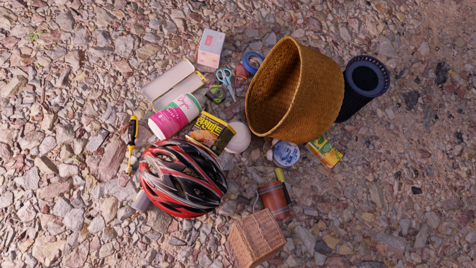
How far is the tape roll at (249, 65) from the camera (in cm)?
122.9
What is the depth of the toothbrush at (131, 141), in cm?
109.4
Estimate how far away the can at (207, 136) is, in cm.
108.6
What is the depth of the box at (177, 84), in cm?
117.9
